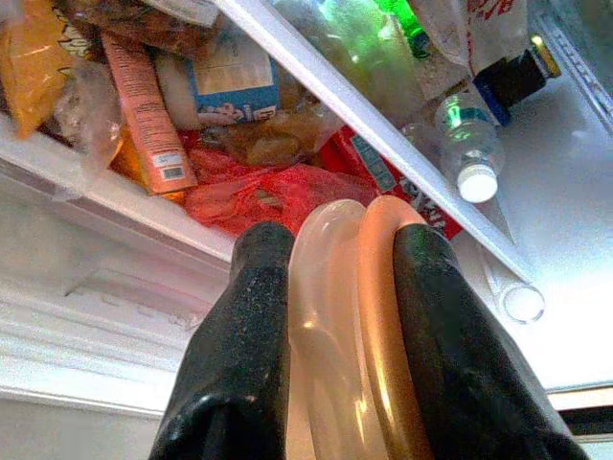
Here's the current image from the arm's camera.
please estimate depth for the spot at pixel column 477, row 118 The spot at pixel column 477, row 118 sits about 354 mm away.
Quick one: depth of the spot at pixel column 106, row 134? Maybe 324 mm.
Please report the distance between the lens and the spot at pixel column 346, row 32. Depth: 448 mm.
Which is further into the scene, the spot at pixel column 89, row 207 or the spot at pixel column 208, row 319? I'd go with the spot at pixel column 89, row 207.
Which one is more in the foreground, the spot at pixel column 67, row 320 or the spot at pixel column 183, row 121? The spot at pixel column 183, row 121 is closer to the camera.
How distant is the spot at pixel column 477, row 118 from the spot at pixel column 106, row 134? About 326 mm apart.
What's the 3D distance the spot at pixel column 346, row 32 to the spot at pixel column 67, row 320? It comes to 517 mm.
